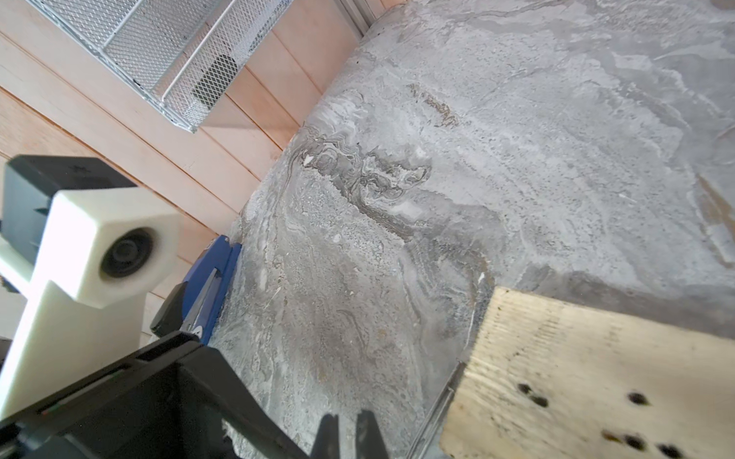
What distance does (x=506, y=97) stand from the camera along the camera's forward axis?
30.0 cm

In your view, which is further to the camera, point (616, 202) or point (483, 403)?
point (616, 202)

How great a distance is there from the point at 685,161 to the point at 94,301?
11.00 inches

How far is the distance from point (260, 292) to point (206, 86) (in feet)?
0.84

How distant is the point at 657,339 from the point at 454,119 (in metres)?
0.24

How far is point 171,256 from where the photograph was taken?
0.12 meters

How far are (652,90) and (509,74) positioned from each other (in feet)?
0.37

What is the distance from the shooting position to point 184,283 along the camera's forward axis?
0.40m

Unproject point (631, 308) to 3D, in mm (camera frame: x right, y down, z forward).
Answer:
(130, 37, 169)

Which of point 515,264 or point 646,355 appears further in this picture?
point 515,264

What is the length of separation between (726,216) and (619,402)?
111 mm

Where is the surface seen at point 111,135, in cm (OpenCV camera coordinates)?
(-37.3, -12.7, 46.6)

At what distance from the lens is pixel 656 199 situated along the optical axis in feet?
0.62

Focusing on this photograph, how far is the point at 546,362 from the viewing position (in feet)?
0.47

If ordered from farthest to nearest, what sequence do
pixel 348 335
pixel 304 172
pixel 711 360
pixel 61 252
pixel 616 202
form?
pixel 304 172, pixel 348 335, pixel 616 202, pixel 711 360, pixel 61 252

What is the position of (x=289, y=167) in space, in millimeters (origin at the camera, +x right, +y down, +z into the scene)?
(-123, -89, 511)

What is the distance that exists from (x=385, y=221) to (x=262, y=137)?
0.38 meters

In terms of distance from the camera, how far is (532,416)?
13.5cm

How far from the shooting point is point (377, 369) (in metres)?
0.23

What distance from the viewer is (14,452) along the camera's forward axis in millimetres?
89

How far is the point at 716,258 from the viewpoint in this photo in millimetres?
161

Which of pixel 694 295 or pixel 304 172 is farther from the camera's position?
pixel 304 172

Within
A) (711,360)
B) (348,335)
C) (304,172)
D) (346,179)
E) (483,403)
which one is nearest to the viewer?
(711,360)
